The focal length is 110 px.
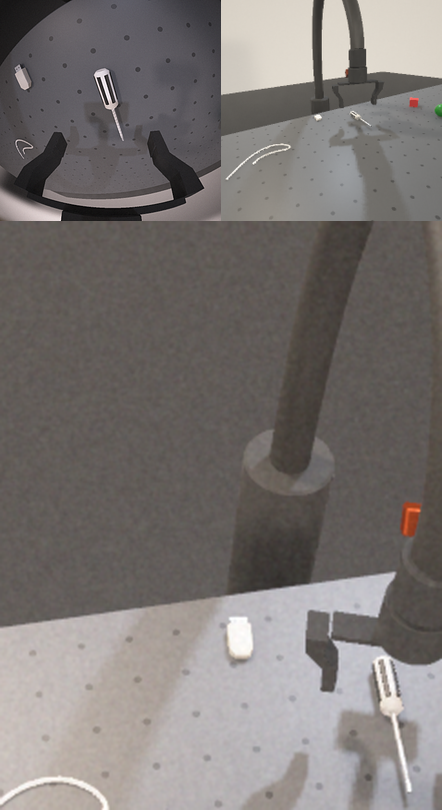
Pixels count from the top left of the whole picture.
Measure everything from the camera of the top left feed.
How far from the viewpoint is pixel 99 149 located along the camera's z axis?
231 mm

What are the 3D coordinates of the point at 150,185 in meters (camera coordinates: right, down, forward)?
(0.171, 0.338, 0.407)

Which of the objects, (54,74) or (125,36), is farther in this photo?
(54,74)

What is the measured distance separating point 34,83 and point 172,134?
0.264m

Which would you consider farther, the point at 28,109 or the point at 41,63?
the point at 28,109

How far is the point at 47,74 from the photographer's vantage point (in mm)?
137

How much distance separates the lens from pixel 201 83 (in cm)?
13.2

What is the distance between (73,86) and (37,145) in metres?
0.209

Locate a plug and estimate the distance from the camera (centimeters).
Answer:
(22, 77), 12.8 centimeters

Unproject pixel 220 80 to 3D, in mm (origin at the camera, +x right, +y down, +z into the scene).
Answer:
(187, -52, 124)

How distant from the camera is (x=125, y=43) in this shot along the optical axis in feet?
0.371

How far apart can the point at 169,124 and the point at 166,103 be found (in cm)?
5.0

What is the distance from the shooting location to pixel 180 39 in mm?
101

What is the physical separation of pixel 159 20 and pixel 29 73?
19.0cm

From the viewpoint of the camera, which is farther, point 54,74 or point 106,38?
point 54,74

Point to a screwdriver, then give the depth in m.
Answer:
(107, 93), 0.132 m

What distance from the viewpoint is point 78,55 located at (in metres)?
0.123

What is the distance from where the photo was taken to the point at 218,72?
116 millimetres

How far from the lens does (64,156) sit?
260 mm
